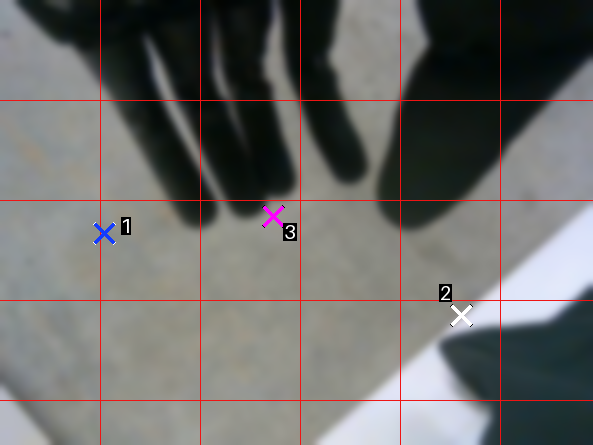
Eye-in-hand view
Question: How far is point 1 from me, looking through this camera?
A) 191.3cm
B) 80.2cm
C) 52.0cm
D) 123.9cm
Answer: C) 52.0cm

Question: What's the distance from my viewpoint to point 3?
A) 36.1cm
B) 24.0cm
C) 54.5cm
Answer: C) 54.5cm

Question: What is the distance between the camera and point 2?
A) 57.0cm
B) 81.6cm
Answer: A) 57.0cm

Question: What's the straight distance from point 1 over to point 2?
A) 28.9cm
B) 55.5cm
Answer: B) 55.5cm

